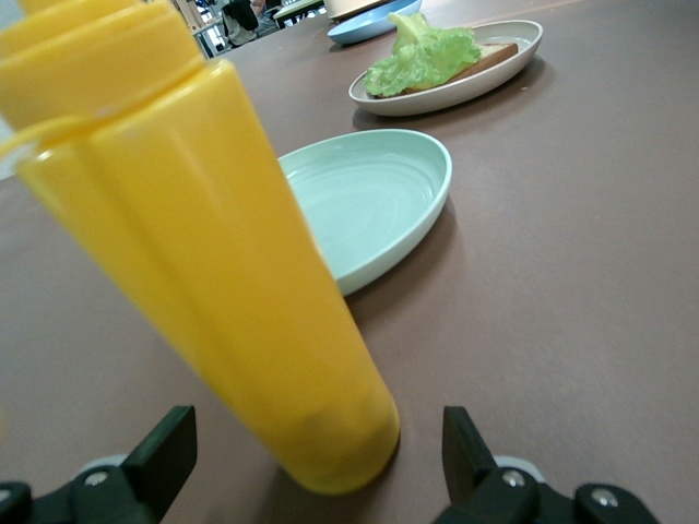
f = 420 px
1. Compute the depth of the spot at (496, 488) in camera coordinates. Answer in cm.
about 10.1 centimeters
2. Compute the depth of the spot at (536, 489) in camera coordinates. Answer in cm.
about 10.0 centimeters
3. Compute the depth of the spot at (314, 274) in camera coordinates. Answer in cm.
about 11.2 centimeters
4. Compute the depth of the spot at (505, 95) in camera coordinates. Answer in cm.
about 37.3 centimeters
